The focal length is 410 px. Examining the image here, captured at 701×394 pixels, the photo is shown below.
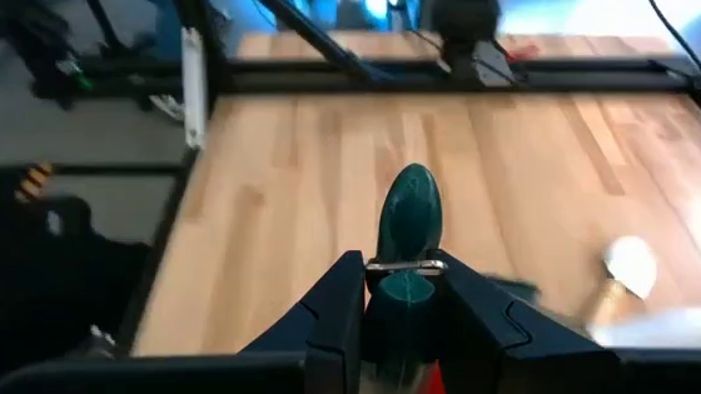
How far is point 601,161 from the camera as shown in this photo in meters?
0.520

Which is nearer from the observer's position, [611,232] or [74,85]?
[611,232]

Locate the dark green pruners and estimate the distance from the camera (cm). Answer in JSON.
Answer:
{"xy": [406, 224], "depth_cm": 9.9}

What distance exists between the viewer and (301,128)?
0.573 m

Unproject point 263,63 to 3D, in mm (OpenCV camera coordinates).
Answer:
(-135, -208, 642)

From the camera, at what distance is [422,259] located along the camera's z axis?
3.91 inches

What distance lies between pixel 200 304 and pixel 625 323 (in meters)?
0.415

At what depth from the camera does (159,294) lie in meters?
0.415

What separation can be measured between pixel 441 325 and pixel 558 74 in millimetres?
655

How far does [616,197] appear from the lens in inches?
18.97

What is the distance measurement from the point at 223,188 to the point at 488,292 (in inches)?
18.27

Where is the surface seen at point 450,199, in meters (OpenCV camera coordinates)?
(0.120, 0.003, 0.485)

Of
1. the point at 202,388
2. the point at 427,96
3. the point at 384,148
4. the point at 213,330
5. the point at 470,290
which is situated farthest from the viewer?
the point at 427,96

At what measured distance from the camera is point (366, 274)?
0.094m

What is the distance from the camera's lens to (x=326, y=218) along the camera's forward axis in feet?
1.546

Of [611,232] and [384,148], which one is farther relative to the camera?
[384,148]

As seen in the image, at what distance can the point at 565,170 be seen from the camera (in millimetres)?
512

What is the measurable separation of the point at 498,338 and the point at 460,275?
0.083 ft
